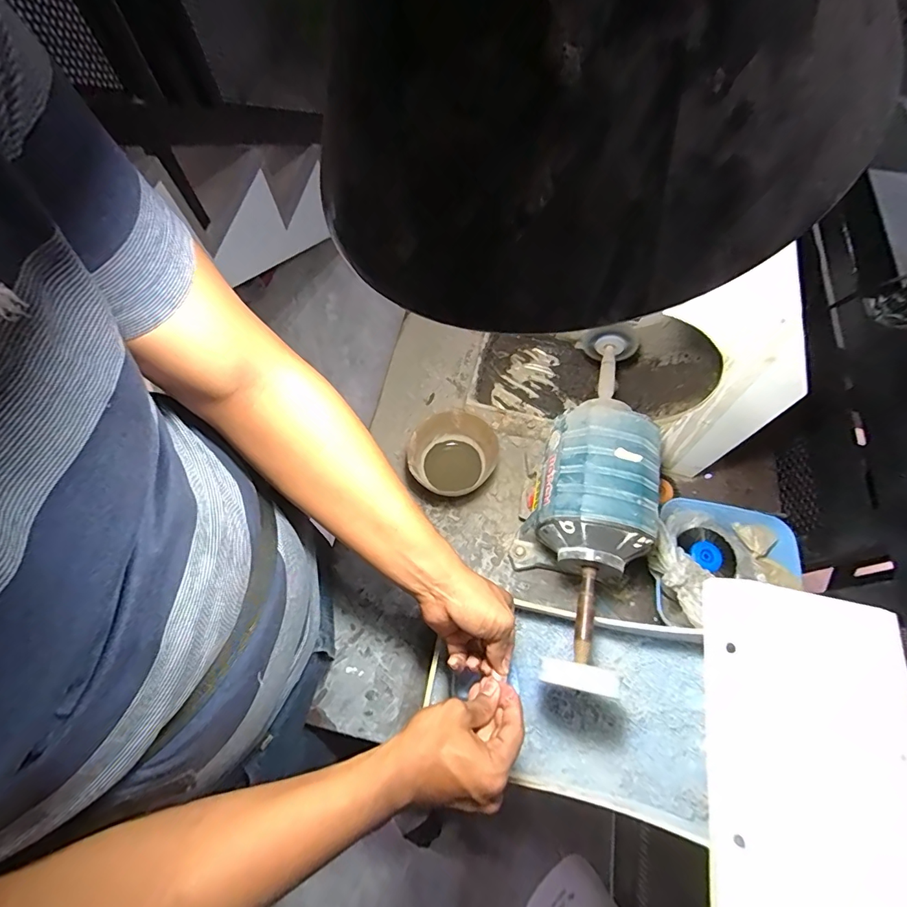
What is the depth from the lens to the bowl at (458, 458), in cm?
65.5
